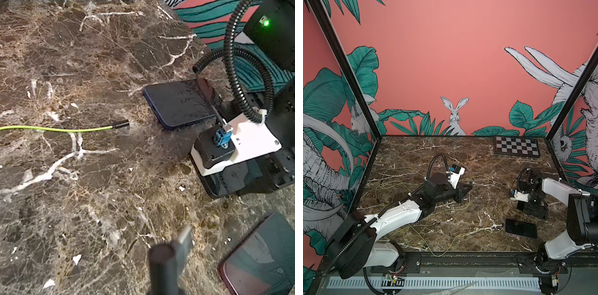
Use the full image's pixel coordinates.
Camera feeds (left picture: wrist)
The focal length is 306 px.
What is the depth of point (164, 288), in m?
0.076
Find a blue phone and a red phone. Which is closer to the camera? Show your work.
Blue phone: at (179, 103), depth: about 45.7 cm
Red phone: at (266, 268), depth: about 35.8 cm
Comparison: 35.8 < 45.7
Closer: red phone
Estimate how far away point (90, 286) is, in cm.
25.5
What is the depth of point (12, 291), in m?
0.226
